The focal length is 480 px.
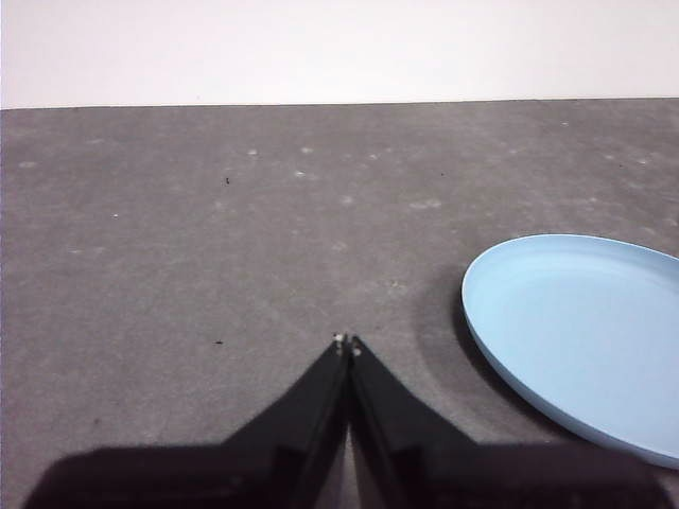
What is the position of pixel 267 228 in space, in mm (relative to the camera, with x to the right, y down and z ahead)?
(-70, -23, 421)

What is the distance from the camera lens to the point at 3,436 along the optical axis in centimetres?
23.8

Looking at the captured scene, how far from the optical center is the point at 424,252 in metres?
0.399

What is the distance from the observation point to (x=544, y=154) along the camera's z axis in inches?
23.94

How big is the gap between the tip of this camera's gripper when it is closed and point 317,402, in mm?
41

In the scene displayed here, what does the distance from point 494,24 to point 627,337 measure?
23.43 inches

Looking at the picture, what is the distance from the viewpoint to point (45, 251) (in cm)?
37.5

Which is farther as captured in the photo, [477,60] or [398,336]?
[477,60]

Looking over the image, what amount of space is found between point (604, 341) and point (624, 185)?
30.2 centimetres

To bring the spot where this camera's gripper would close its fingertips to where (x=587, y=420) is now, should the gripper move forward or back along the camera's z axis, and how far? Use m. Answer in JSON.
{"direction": "forward", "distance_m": 0.101}

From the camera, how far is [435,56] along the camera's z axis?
75.3 centimetres

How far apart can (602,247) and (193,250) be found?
320 mm

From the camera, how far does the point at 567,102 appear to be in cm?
81.8

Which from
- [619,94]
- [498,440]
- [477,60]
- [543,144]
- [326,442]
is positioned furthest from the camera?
[619,94]

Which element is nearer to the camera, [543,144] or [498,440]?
[498,440]

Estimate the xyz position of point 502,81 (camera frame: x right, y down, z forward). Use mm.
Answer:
(254, -287, 796)

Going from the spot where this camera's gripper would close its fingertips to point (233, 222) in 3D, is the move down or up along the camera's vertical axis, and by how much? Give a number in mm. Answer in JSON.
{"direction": "up", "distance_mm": 56}

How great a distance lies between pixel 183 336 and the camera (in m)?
0.302

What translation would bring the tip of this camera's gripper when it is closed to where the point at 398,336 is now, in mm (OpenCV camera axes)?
(33, 26, 177)

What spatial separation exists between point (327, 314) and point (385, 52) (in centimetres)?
54.4

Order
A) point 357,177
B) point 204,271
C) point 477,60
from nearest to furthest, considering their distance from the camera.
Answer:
1. point 204,271
2. point 357,177
3. point 477,60

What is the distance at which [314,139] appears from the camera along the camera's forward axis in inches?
24.39

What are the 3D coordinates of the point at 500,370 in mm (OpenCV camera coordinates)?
(85, 64, 269)

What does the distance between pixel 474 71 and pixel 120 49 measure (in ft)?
1.735

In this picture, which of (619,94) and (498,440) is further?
(619,94)

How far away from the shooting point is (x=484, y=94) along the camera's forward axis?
0.803 meters

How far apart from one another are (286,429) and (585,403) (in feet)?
0.780
